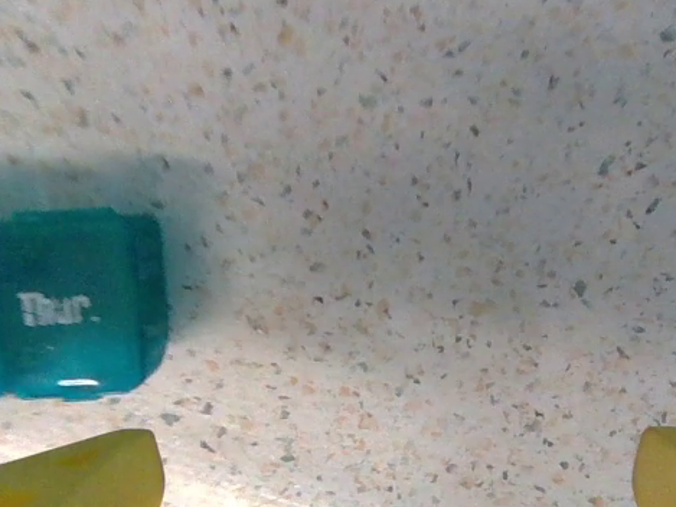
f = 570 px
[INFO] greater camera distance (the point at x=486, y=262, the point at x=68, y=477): point at x=486, y=262
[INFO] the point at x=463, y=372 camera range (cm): 14.4
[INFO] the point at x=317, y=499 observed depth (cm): 14.9
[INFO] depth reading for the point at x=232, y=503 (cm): 15.0
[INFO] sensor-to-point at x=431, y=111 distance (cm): 13.9
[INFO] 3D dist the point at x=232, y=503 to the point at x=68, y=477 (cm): 8.2
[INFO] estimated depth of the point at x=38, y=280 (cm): 12.5
